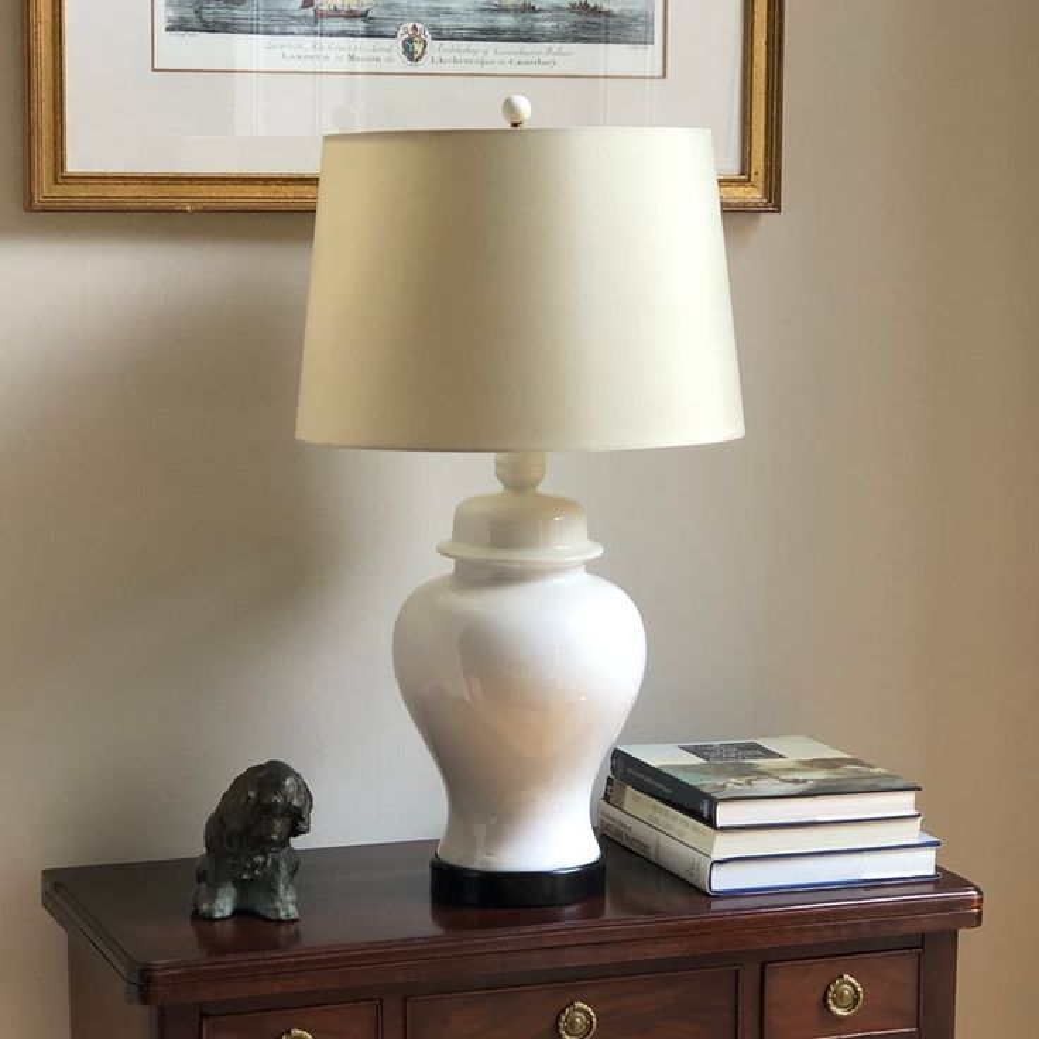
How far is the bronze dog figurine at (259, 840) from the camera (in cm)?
153.6
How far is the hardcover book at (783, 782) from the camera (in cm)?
166.4
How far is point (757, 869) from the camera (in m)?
1.629
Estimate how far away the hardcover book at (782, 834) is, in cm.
162.8
